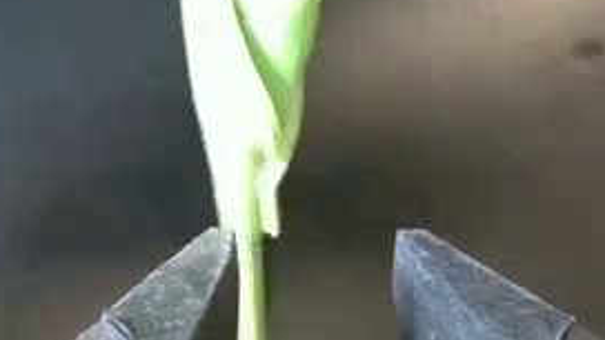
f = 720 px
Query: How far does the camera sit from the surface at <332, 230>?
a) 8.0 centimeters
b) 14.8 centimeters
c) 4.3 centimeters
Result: b
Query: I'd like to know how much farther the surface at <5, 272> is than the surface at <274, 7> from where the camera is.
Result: 2.2 centimeters
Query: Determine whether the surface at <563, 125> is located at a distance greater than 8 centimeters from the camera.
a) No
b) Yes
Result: b
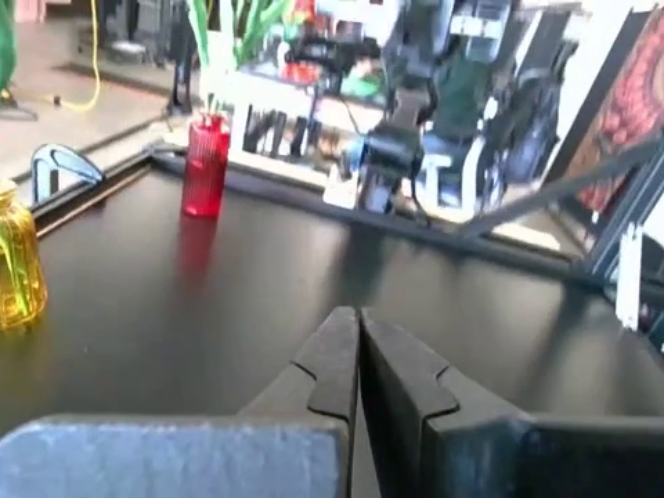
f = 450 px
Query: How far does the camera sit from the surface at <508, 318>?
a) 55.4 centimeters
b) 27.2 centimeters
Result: a
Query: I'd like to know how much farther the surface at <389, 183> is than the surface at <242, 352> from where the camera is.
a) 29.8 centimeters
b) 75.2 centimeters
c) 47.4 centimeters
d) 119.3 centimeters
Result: a
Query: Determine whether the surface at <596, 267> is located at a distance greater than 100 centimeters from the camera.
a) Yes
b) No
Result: b
